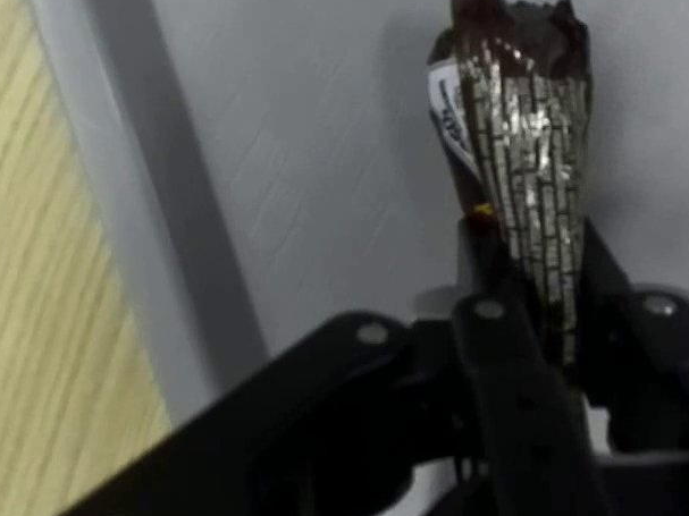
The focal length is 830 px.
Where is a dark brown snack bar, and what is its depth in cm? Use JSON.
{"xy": [509, 55], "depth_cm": 13.9}
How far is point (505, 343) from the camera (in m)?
0.12
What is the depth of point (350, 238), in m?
0.18
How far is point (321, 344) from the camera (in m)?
0.12
